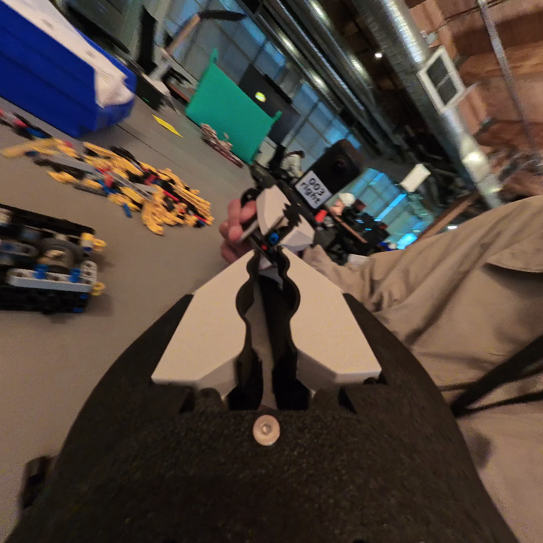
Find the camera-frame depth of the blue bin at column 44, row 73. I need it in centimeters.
29
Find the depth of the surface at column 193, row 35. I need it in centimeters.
500
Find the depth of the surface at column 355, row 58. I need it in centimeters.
408
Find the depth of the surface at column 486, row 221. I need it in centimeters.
33
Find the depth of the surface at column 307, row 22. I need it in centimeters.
399
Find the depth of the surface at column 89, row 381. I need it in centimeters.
15
